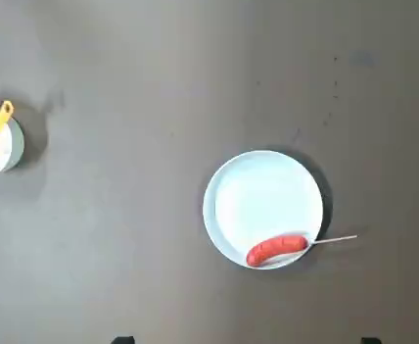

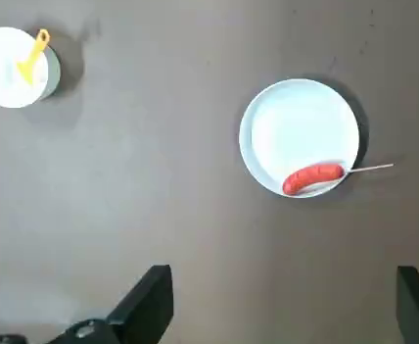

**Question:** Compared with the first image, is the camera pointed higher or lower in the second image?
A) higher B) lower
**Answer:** B

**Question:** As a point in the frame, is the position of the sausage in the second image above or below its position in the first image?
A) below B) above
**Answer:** B

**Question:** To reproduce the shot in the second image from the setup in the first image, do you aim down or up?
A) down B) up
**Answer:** A

